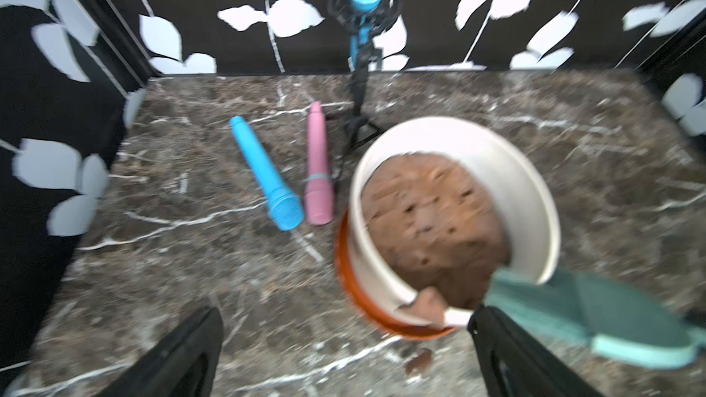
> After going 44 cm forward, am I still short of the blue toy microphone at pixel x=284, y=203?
nope
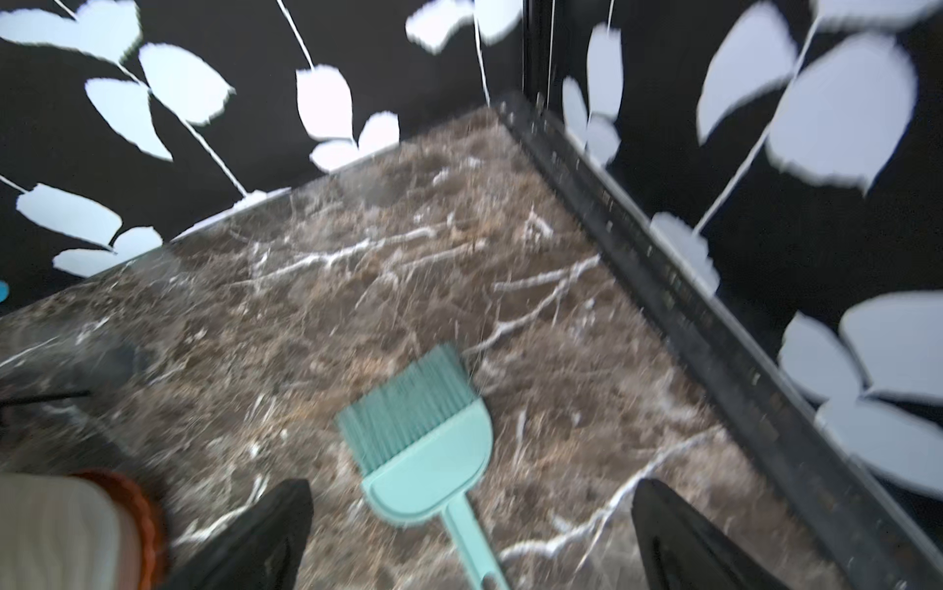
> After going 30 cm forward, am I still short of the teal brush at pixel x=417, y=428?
nope
